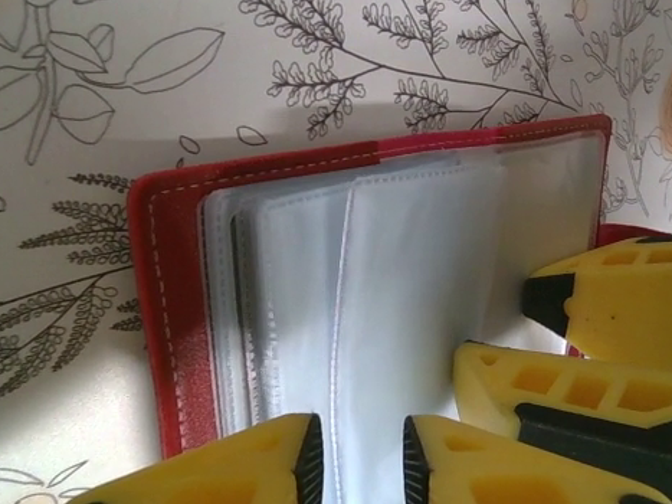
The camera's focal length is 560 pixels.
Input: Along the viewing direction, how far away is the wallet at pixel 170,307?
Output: Approximately 10.6 centimeters
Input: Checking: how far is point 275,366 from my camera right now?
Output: Approximately 11.9 centimeters
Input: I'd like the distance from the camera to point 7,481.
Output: Approximately 10.2 centimeters
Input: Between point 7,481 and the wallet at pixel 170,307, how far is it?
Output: Approximately 4.1 centimeters
